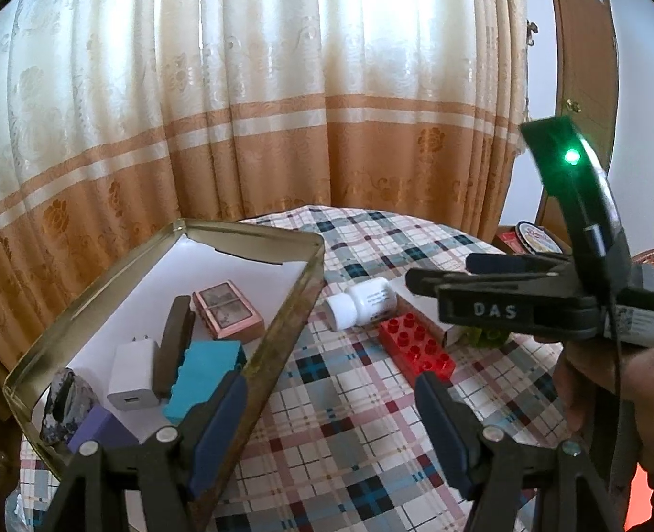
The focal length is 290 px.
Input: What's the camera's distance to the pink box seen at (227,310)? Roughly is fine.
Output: Estimated at 233 mm.
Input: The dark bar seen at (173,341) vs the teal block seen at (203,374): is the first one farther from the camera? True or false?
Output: true
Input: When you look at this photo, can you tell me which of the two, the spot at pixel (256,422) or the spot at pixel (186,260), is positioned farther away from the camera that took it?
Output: The spot at pixel (186,260) lies farther out.
